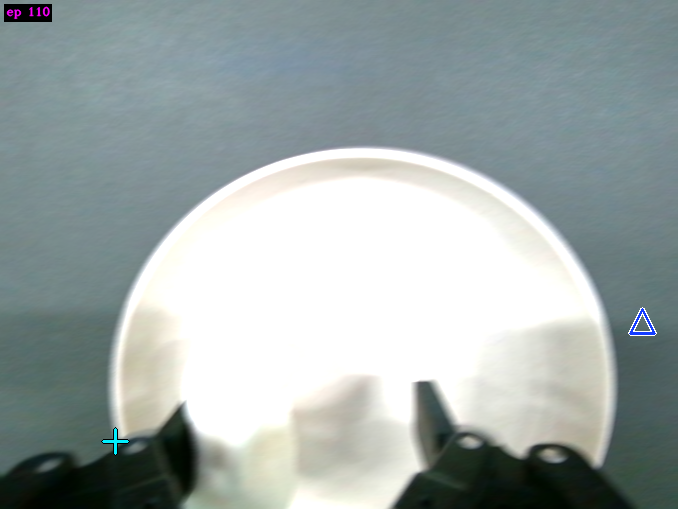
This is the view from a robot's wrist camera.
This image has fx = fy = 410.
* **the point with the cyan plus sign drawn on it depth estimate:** 0.20 m
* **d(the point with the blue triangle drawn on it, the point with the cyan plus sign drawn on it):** 0.25 m
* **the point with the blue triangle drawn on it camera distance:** 0.18 m
